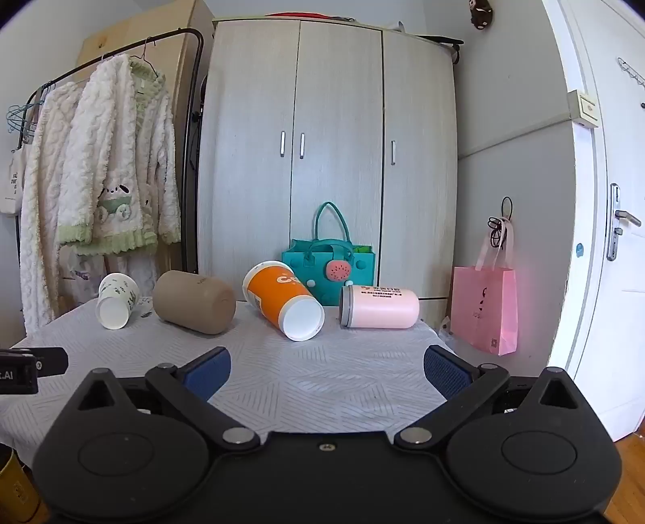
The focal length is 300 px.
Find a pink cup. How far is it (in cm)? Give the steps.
Position in the image: (379, 308)
Edge pixels: (379, 328), (380, 287)
Span in pixels = √((380 - 379)² + (328 - 287)²) = 41 px
True span ≈ 6.1 cm
Distance from the camera = focal length · true span / span in pixels = 300 · 6.1 / 41 = 44.6 cm
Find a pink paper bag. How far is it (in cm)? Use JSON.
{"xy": [483, 311], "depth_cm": 88.8}
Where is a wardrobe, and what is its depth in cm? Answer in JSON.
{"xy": [330, 152], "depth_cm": 107.2}
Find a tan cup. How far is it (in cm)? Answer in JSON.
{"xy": [193, 301], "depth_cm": 36.0}
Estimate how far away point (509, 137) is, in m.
0.811
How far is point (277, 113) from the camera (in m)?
1.005
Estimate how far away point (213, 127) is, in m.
0.976
